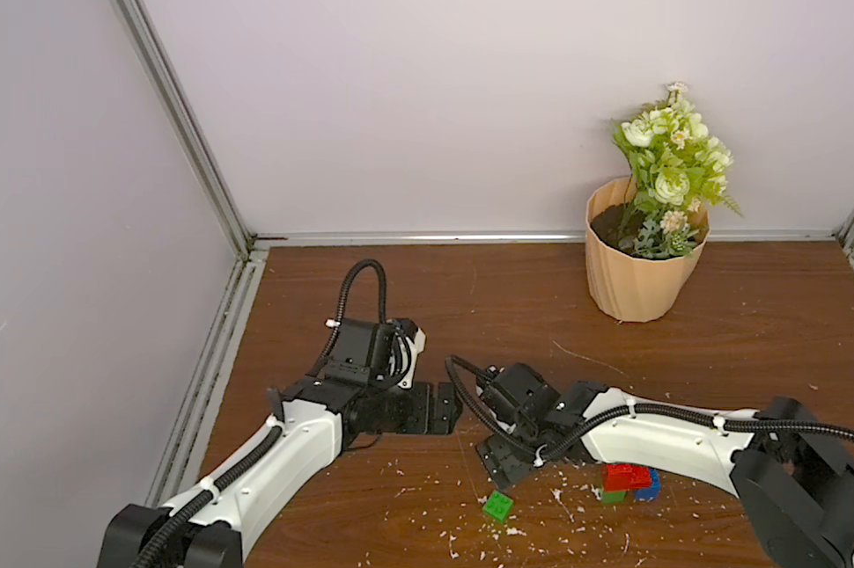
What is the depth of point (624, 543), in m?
0.864
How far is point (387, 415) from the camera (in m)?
0.752
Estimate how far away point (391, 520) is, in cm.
89.2
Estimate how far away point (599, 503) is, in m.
0.902
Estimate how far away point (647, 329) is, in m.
1.097
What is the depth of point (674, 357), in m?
1.068
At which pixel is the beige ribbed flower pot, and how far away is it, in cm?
(628, 287), 100.3 cm
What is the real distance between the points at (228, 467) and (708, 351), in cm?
78.6
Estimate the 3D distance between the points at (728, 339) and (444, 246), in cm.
55.2
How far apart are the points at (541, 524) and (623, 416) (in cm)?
33.9
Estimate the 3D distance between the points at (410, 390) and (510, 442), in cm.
16.9
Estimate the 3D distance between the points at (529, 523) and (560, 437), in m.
0.273
